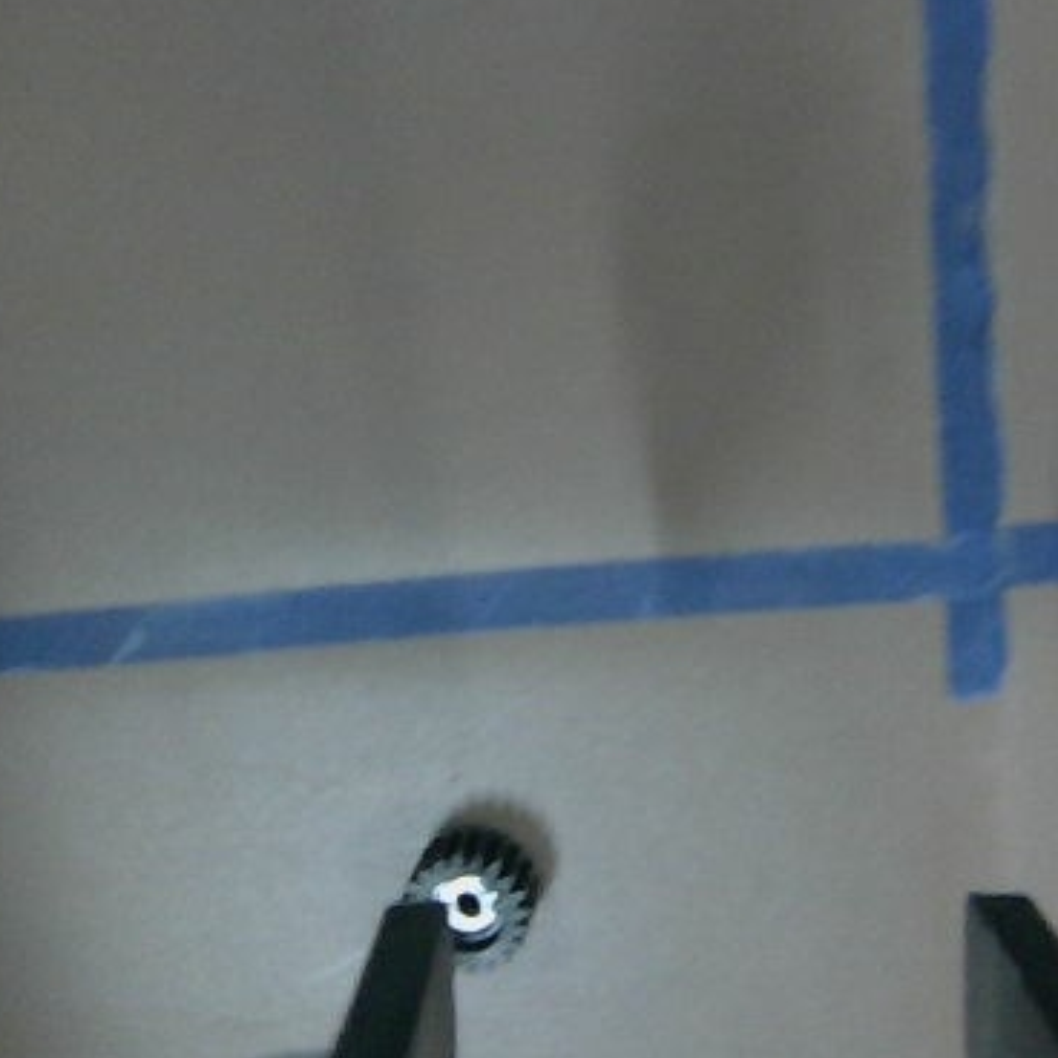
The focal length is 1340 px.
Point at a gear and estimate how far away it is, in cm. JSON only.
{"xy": [475, 872], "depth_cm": 23.2}
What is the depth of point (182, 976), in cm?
24.4
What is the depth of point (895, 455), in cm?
21.4
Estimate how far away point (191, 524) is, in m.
0.227
